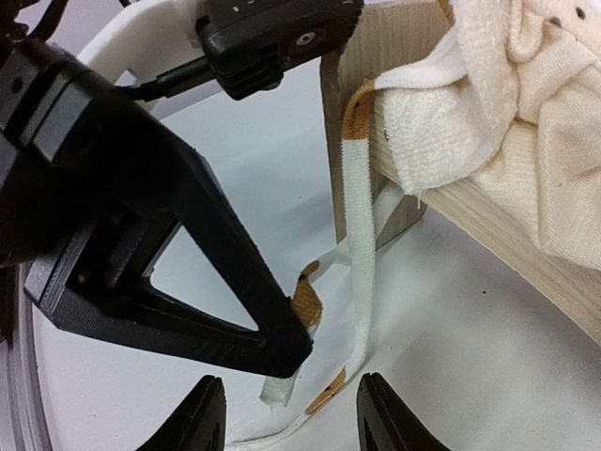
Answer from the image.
Between the spot at pixel (96, 396) and the spot at pixel (79, 351), what's the distance?
A. 4.2 cm B. 2.6 cm C. 1.0 cm D. 1.6 cm
A
How far is the spot at pixel (96, 396) from where the picture was taken?
A. 100.7 cm B. 54.7 cm C. 29.7 cm D. 16.2 cm
D
What's the camera's distance to the spot at pixel (470, 163)?
A. 7.7 cm B. 4.2 cm C. 25.7 cm D. 14.1 cm
A
Is the spot at pixel (500, 320) or the spot at pixel (65, 194) the nearer one?
A. the spot at pixel (65, 194) B. the spot at pixel (500, 320)
A
What depth does the camera see the spot at pixel (52, 270) at?
A. 1.4 cm B. 7.0 cm C. 2.4 cm D. 4.1 cm
B
How far is the spot at pixel (420, 129) away from the spot at pixel (52, 270)?
A. 11.9 cm B. 5.7 cm
A
Which of these two is further from the camera: the spot at pixel (420, 129), the spot at pixel (79, 351)?
A. the spot at pixel (79, 351) B. the spot at pixel (420, 129)
A
